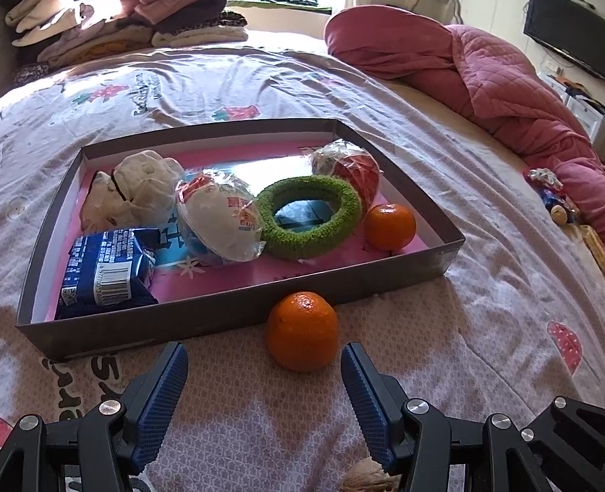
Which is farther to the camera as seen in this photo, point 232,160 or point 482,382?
point 232,160

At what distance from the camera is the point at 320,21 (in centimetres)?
235.8

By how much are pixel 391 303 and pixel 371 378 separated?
0.351 ft

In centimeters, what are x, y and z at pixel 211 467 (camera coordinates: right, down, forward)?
(-3.9, 10.0, 10.5)

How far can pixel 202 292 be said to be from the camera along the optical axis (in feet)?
0.57

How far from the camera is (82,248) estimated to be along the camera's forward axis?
149mm

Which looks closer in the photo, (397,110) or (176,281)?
(176,281)

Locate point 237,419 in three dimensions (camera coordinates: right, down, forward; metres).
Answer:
(-0.030, 0.083, 0.124)

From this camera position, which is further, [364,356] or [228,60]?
[228,60]

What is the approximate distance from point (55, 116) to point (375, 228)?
53.5cm

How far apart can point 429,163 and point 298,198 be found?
23.6 centimetres

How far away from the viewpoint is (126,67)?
55.8cm

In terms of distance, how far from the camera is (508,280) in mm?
233

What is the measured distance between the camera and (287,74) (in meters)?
0.56

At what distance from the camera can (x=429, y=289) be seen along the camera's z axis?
20.9cm

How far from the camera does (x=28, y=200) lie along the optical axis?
0.678 feet

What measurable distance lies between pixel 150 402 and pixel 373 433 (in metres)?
0.07
